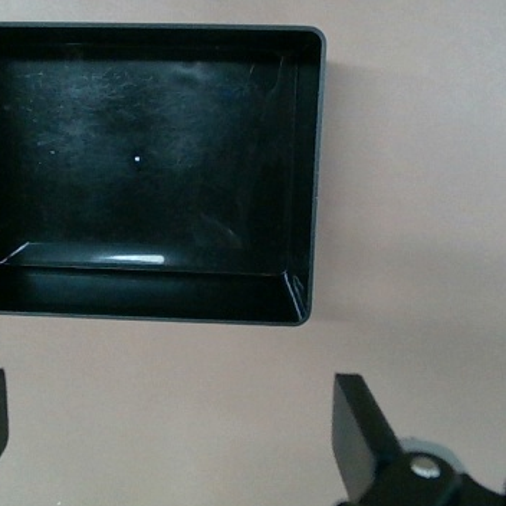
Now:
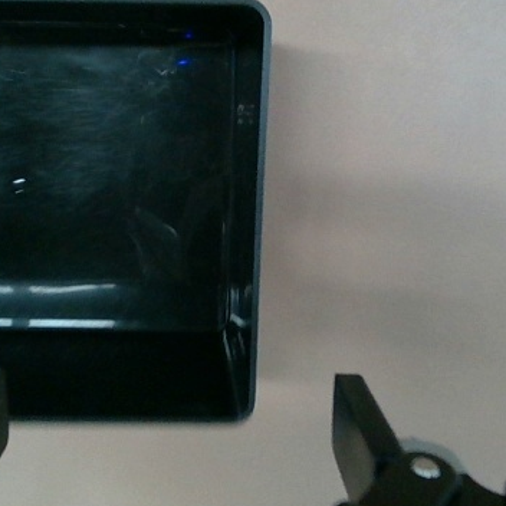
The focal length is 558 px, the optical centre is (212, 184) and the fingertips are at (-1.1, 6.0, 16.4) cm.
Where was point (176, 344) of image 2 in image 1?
[248, 281]
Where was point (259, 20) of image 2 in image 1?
[318, 43]
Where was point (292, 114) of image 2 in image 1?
[339, 112]
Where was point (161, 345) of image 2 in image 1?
[238, 282]
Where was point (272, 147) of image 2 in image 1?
[325, 139]
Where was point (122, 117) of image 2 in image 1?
[214, 112]
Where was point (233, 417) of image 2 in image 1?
[294, 321]
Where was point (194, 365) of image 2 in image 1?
[264, 293]
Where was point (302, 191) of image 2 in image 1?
[346, 170]
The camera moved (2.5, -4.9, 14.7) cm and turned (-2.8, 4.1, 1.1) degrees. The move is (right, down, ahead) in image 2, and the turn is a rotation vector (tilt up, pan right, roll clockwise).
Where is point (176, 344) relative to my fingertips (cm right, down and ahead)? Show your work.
In image 1: (248, 281)
Lens distortion: small
Without the rotation = (248, 281) rotated by (2.8, -4.1, -1.1) degrees = (209, 253)
Parallax in y = 253 - 344 = -91 px
Pixels from centre = 253 - 184 = 69 px
Depth = (focal length × move down - pixels from centre × move ahead) / parallax = (558 × (-4.9) - 69 × 14.7) / (-91) = (-2734.2 - 1014.3) / (-91) = -3748.5 / (-91) = 41.2 cm
Right of the camera = (x - centre x) × depth / focal length = (176 - 212) × 41.2 / 558 = -2.7 cm
Down from the camera = (y - centre y) × depth / focal length = (344 - 184) × 41.2 / 558 = 11.8 cm
Offset = (right, down, depth) - fingertips = (-2.7, 11.8, 41.2) - (-1.1, 6.0, 16.4) = (-1.6, 5.8, 24.8) cm
Between the fingers? no
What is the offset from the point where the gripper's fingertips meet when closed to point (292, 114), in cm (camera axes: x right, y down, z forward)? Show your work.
In image 1: (339, 112)
Lens distortion: small
Without the rotation = (339, 112) rotated by (2.8, -4.1, -1.1) degrees = (297, 83)
Parallax in y = 83 - 114 = -31 px
Pixels from centre = 83 - 184 = -101 px
Depth = (focal length × move down - pixels from centre × move ahead) / parallax = (558 × (-4.9) - (-101) × 14.7) / (-31) = (-2734.2 - (-1484.7)) / (-31) = -1249.5 / (-31) = 40.3 cm
Right of the camera = (x - centre x) × depth / focal length = (292 - 212) × 40.3 / 558 = 5.8 cm
Down from the camera = (y - centre y) × depth / focal length = (114 - 184) × 40.3 / 558 = -5.1 cm
Offset = (right, down, depth) - fingertips = (5.8, -5.1, 40.3) - (-1.1, 6.0, 16.4) = (6.9, -11.1, 23.9) cm
Between the fingers? no
